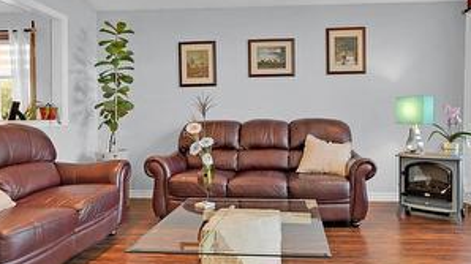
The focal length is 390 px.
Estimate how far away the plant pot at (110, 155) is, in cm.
451.0
